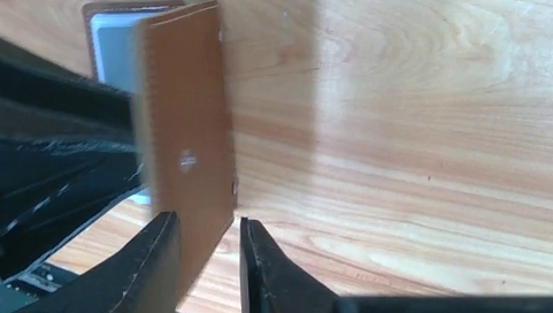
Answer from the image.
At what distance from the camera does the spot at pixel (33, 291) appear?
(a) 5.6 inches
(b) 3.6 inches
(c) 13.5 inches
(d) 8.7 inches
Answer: c
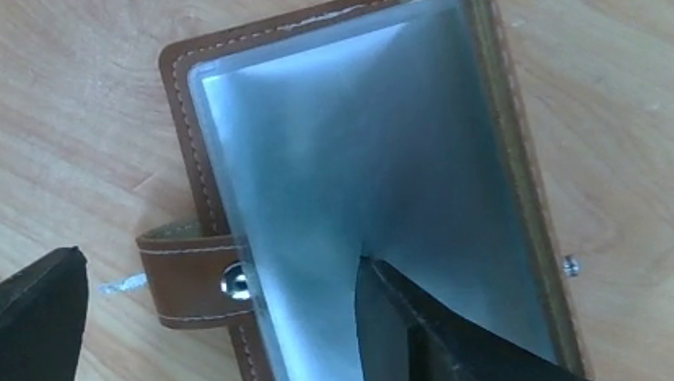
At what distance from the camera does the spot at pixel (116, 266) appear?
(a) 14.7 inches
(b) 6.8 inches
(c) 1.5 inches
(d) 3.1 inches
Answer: b
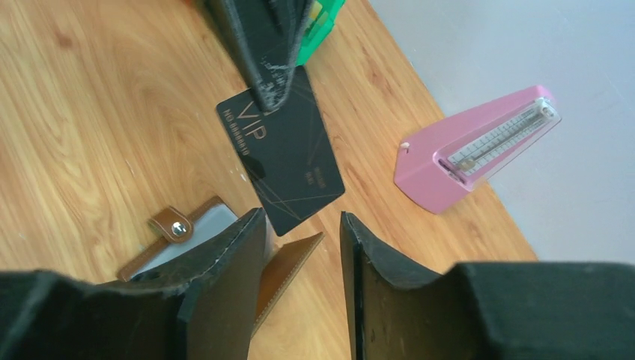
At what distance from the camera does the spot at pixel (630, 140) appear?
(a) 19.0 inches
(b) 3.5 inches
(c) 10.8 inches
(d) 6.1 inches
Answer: a
